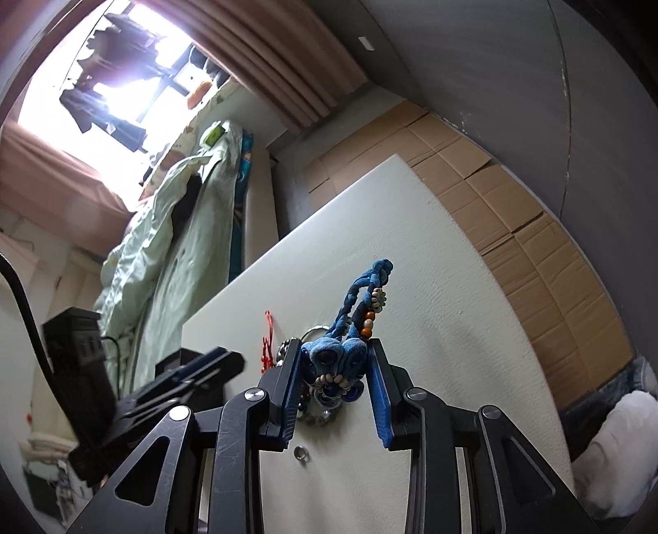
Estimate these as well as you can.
- point (x=313, y=106) depth from viewpoint: 1.226 metres.
- lens-to-point (x=144, y=133) distance: 1.467 metres.
- depth at point (x=371, y=196): 0.234 metres.
- camera-to-point (x=404, y=176) distance: 0.217 metres.
- point (x=321, y=222) distance from lens: 0.266 metres.
- point-to-point distance point (x=321, y=222)–point (x=313, y=106): 1.372 metres.
